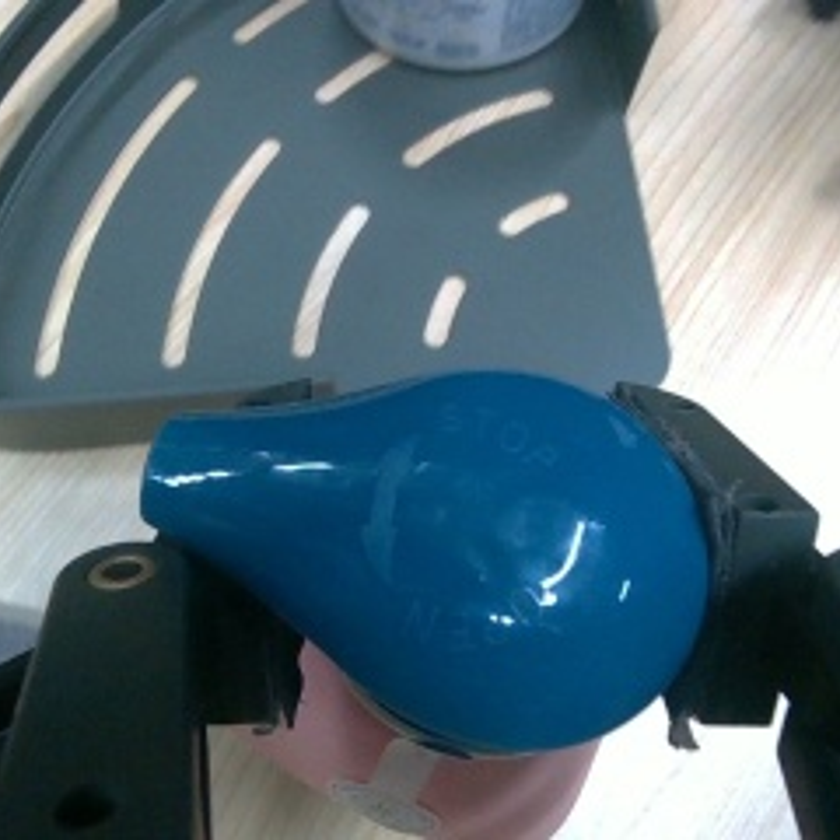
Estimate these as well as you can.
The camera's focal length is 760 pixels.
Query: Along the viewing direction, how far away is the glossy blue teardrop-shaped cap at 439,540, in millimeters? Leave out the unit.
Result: 74
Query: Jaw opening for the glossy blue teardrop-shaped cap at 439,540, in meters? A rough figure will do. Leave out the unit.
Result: 0.05
